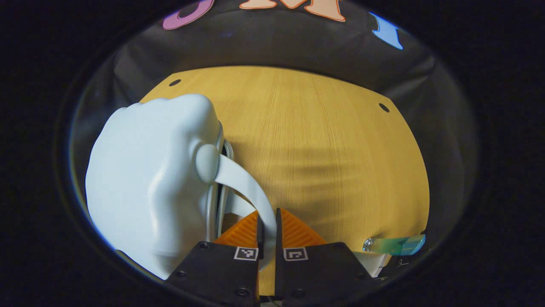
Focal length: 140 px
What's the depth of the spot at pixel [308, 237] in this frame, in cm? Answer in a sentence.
The depth of the spot at pixel [308, 237] is 9.0 cm.
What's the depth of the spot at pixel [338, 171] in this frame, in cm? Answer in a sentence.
The depth of the spot at pixel [338, 171] is 23.5 cm.
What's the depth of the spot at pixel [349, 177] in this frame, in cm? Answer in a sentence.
The depth of the spot at pixel [349, 177] is 23.1 cm.
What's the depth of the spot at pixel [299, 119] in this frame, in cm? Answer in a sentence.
The depth of the spot at pixel [299, 119] is 28.8 cm.
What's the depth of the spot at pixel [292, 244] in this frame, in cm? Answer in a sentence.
The depth of the spot at pixel [292, 244] is 8.1 cm.
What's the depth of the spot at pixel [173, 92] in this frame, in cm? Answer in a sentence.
The depth of the spot at pixel [173, 92] is 31.5 cm.
